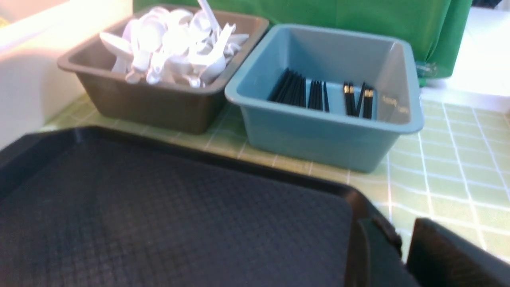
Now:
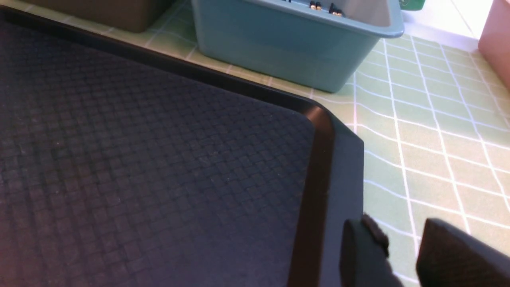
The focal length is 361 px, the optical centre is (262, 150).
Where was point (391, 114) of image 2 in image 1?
[424, 189]
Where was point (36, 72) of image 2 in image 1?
[128, 181]
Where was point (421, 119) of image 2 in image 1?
[454, 192]
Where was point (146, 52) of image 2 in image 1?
[208, 154]
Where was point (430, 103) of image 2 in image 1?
[462, 173]
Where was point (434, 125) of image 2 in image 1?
[466, 197]
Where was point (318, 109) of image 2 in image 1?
[354, 193]
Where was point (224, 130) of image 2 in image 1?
[274, 219]
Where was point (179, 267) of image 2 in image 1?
out of view
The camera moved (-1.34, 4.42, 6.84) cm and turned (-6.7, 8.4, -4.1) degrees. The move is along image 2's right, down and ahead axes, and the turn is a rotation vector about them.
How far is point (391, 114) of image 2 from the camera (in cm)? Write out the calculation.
In image 1: (424, 189)
Lens distortion: small
Without the rotation = (424, 189) rotated by (6.7, -8.4, 4.1) degrees = (362, 155)
Disparity in y = 155 - 114 = 41 px
Pixels from centre = 155 - 150 = 5 px
Depth = (focal length · move down - pixels from centre · move ahead) / disparity = (361 · 4.42 - 5 · 6.84) / 41 = (1595.62 - 34.2) / 41 = 1561.42 / 41 = 38.1 cm
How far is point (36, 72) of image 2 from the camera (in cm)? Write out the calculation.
In image 1: (128, 181)
Lens distortion: small
Without the rotation = (128, 181) rotated by (6.7, -8.4, 4.1) degrees = (64, 127)
Disparity in y = 127 - 72 = 55 px
Pixels from centre = 127 - 150 = -23 px
Depth = (focal length · move down - pixels from centre · move ahead) / disparity = (361 · 4.42 - (-23) · 6.84) / 55 = (1595.62 - (-157.32)) / 55 = 1752.94 / 55 = 31.9 cm
